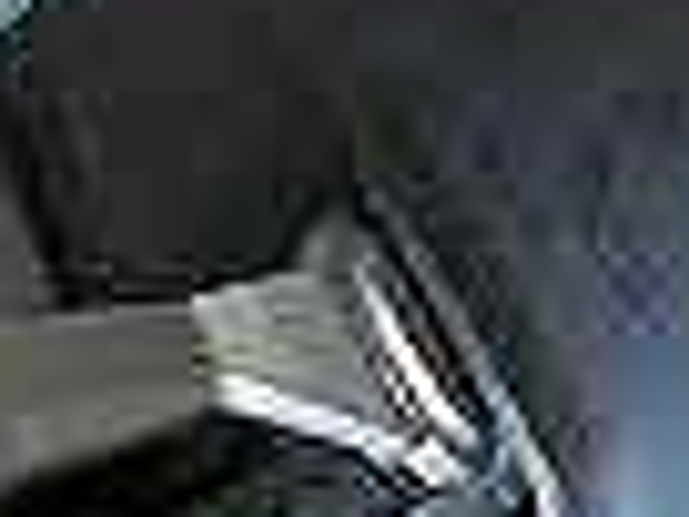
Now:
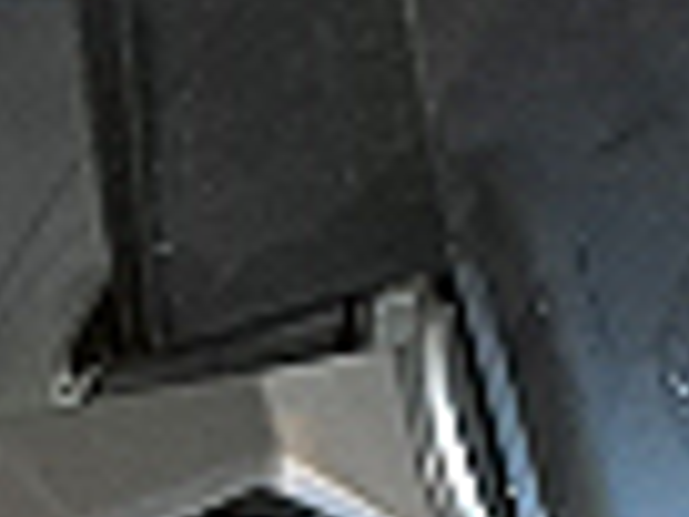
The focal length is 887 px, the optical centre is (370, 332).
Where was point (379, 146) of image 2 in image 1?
[279, 115]
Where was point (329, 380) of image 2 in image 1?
[260, 298]
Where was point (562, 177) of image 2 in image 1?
[451, 89]
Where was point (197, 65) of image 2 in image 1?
[92, 90]
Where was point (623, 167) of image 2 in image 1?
[504, 64]
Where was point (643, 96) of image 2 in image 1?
out of view
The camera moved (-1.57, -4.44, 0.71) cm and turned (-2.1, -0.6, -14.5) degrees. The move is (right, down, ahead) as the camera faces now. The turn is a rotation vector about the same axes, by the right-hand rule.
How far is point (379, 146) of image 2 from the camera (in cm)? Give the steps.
In image 1: (279, 115)
Lens distortion: small
Without the rotation = (279, 115) rotated by (2.1, 0.6, 14.5) degrees = (349, 66)
Shift in y = 66 - 146 = -80 px
Pixels from centre = 66 - 332 = -266 px
Depth = (focal length * move down - pixels from centre * move ahead) / shift = (887 * (-4.44) - (-266) * 0.71) / (-80) = (-3938.28 - (-188.86)) / (-80) = -3749.42 / (-80) = 46.9 cm
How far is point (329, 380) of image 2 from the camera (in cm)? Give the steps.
In image 1: (260, 298)
Lens distortion: small
Without the rotation = (260, 298) rotated by (2.1, 0.6, 14.5) degrees = (285, 240)
Shift in y = 240 - 380 = -140 px
Pixels from centre = 240 - 332 = -92 px
Depth = (focal length * move down - pixels from centre * move ahead) / shift = (887 * (-4.44) - (-92) * 0.71) / (-140) = (-3938.28 - (-65.32)) / (-140) = -3872.96 / (-140) = 27.7 cm
